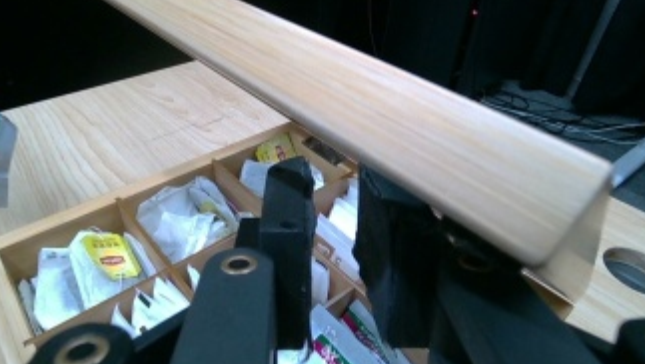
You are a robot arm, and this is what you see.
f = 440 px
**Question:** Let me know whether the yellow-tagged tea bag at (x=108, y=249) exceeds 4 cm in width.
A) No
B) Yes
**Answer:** A)

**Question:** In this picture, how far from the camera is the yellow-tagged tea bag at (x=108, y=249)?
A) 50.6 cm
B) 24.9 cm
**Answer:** B)

